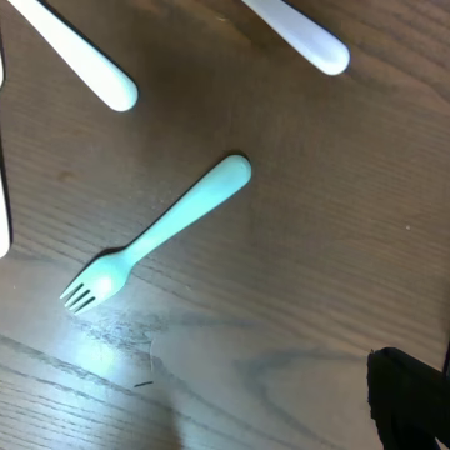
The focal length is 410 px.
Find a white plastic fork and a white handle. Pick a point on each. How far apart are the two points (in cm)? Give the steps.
White plastic fork: pixel (100, 281), depth ≈ 27.3 cm
White handle: pixel (109, 81), depth ≈ 26.8 cm
Difference across the image ≈ 13.3 cm
Depth difference = 27.3 − 26.8 = 0.5 cm
Straight-line distance = √(difference across the image² + depth difference²) = √(13.3² + 0.5²) = 13.3 cm
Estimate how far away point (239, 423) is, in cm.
29.9
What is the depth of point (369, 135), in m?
0.280
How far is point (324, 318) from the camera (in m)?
0.292
